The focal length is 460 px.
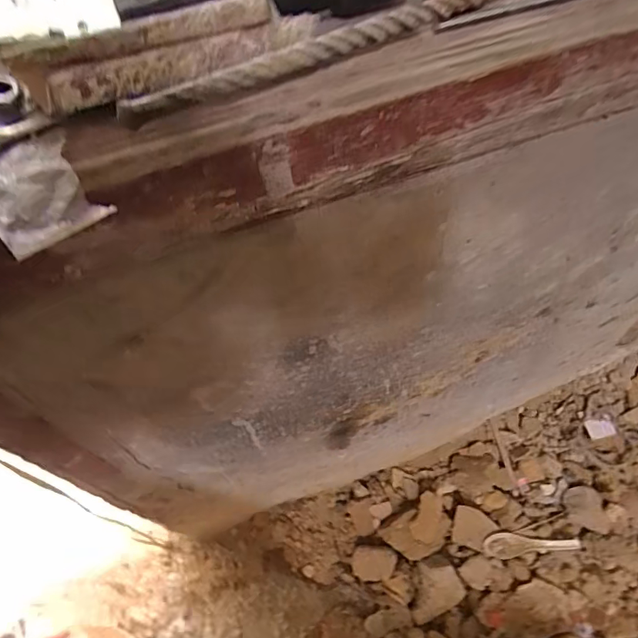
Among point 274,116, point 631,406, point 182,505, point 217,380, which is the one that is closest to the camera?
point 274,116

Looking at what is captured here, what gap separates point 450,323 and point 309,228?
17.7 cm

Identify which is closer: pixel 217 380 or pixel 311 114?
pixel 311 114

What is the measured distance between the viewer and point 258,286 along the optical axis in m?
0.258

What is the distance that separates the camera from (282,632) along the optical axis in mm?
511

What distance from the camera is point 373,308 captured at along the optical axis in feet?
1.036

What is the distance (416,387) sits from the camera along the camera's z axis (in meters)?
0.450

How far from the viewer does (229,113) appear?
0.195 meters

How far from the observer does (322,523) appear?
1.925 ft

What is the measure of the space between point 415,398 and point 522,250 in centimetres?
19.8

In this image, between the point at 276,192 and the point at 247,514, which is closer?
the point at 276,192

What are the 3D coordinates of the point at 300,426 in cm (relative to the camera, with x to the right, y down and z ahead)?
(-1.7, 10.3, 42.5)

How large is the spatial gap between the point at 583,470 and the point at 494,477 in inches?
5.61

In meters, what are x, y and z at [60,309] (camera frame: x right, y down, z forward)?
(-0.122, -0.002, 0.227)

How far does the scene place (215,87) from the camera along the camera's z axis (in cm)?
18.9

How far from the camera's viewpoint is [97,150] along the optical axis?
192 millimetres

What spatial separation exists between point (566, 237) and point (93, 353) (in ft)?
1.039

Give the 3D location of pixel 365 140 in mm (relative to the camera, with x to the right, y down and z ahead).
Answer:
(21, -77, 216)

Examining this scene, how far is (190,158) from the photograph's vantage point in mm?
199

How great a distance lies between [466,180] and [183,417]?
0.813ft

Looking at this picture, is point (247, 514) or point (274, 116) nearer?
point (274, 116)

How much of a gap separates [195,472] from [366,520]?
0.284 m

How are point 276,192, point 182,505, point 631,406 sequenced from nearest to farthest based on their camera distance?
point 276,192
point 182,505
point 631,406
